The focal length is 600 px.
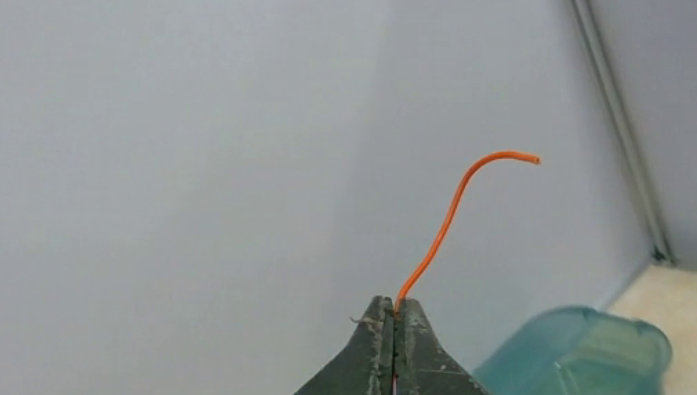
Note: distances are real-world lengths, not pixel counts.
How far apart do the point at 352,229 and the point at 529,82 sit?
38.5 centimetres

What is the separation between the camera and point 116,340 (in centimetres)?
67.2

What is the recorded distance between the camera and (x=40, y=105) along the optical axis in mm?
630

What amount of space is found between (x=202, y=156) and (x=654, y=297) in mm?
774

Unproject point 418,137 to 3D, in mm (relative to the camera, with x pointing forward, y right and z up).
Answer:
(844, 101, 84)

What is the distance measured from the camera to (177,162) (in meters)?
0.693

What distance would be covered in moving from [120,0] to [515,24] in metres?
0.562

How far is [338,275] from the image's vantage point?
796mm

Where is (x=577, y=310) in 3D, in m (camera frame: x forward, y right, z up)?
(0.923, 0.369, -0.181)

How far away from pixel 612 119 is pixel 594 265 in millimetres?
262

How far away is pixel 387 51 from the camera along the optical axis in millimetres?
813

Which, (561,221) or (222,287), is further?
(561,221)

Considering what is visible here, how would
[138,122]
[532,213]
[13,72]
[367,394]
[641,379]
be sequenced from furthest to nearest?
[532,213] → [641,379] → [138,122] → [13,72] → [367,394]

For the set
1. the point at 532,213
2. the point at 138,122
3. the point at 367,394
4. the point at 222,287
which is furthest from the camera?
the point at 532,213

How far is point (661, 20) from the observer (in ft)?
2.876

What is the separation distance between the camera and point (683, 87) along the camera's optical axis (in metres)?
0.903

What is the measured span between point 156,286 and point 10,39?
0.288 meters

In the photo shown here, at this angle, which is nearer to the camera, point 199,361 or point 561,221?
point 199,361

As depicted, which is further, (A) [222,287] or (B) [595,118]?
(B) [595,118]

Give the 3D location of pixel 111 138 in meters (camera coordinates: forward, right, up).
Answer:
(0.661, -0.251, 0.061)

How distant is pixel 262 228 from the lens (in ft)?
2.440

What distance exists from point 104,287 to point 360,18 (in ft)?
1.488

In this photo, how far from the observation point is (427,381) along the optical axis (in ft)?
0.289
